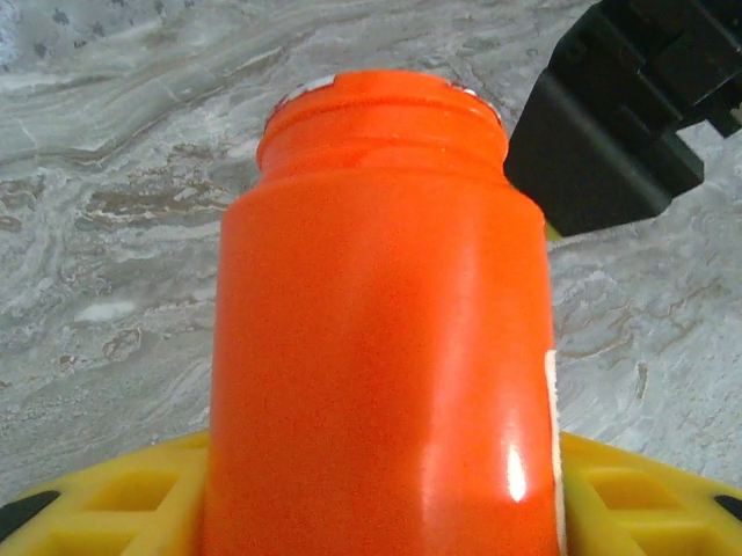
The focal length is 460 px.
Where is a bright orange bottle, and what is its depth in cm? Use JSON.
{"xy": [383, 326], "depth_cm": 5.4}
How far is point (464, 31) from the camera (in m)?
0.458
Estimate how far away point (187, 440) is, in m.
0.076
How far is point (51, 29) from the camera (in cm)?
39.2
